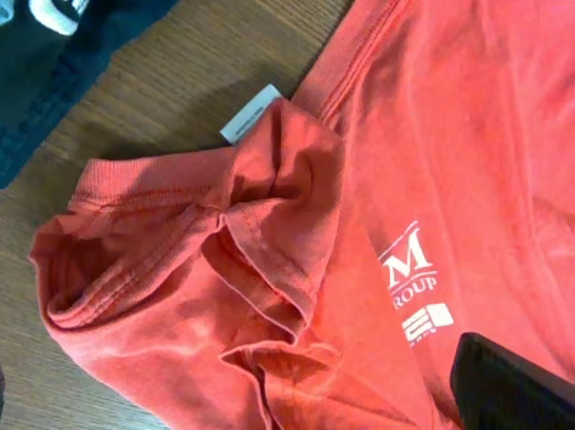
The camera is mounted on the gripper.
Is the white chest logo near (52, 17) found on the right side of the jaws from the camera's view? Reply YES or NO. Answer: NO.
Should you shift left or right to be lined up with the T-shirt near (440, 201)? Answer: right
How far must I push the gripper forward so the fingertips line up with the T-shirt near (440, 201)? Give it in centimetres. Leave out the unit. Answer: 16
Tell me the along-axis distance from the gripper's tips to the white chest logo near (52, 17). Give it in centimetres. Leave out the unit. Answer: 9
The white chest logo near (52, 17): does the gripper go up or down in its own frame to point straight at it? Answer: up
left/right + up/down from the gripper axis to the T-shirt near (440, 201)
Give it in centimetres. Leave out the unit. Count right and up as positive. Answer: [12, -4]
